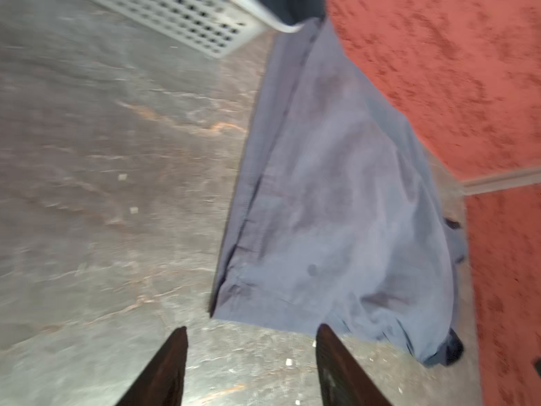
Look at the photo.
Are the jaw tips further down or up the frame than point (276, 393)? up
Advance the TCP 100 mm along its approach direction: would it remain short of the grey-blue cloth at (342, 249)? yes
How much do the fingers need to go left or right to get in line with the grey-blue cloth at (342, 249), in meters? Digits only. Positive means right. 0.134
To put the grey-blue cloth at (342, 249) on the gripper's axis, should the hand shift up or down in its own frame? down
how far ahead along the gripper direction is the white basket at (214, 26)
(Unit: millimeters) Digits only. 210
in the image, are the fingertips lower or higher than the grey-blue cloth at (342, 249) lower
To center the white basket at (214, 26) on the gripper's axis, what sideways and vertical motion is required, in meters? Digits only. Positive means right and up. [-0.033, 0.131]
